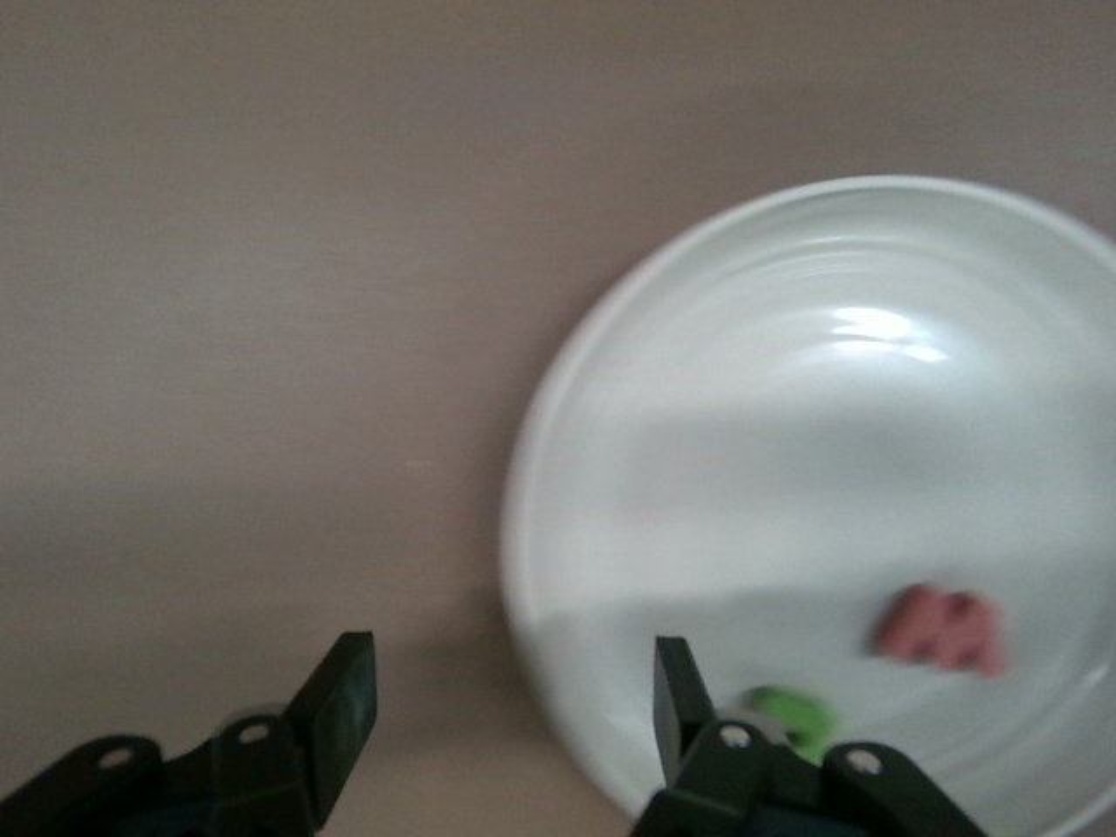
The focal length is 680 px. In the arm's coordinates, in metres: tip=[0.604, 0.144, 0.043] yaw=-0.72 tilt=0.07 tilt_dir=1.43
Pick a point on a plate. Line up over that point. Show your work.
Plate: at (843, 400)
Where the gripper would land: (526, 631)
Error right in the image: about 0.094 m
Error up in the image: about 0.063 m
Image right, in the arm's axes = (cos(yaw), sin(yaw)) = (cos(-0.72), sin(-0.72)) = (0.752, -0.659)
Image up, in the arm's axes = (-sin(yaw), cos(yaw)) = (0.659, 0.752)
Move = error right * image right + error up * image up = 0.094 * (0.752, -0.659) + 0.063 * (0.659, 0.752) = (0.112, -0.015) m
Target = tip + move = (0.604, 0.144) + (0.112, -0.015) = (0.716, 0.129) m
Distance to move = sqrt(0.112^2 + (-0.015)^2) = 0.113 m
Lined up before moving (within 0.02 m)? 0.113 >= 0.02, so no
